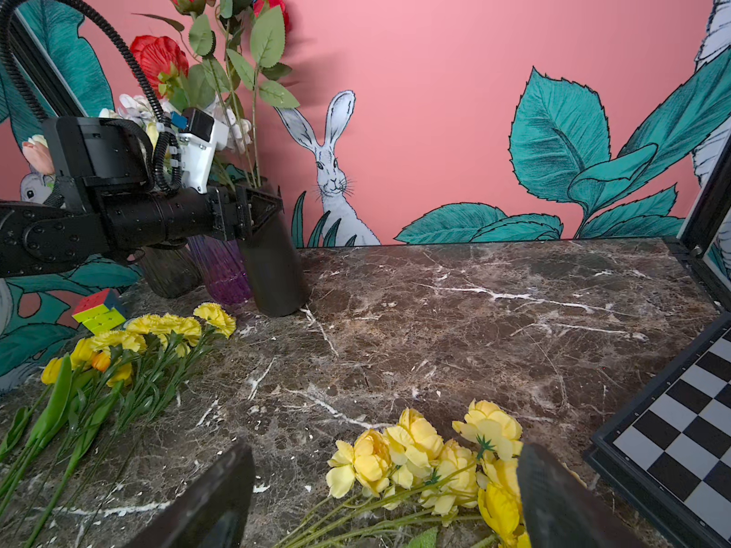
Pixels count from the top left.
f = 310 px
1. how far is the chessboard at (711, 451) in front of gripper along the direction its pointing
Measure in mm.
Approximately 120 millimeters.
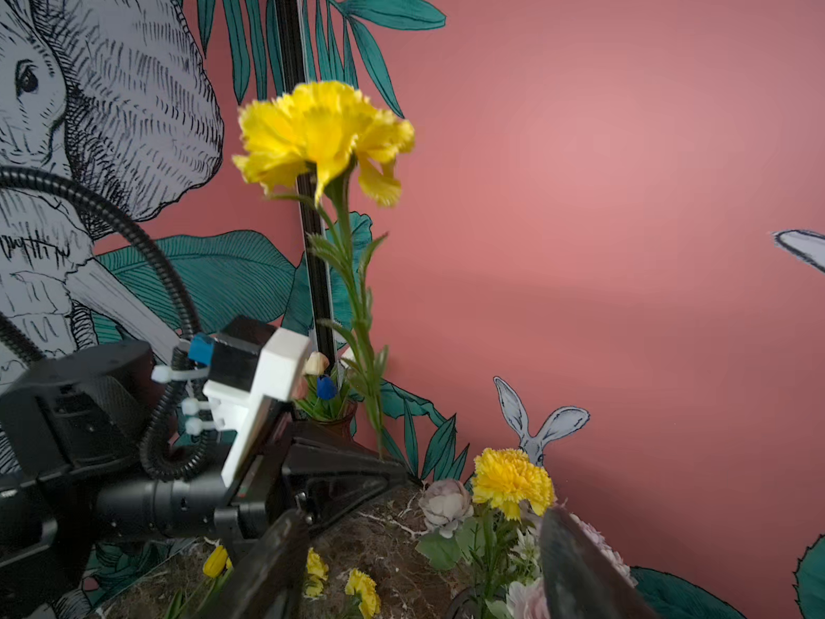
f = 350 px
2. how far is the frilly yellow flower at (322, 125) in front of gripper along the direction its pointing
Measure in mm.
Approximately 99 millimeters.
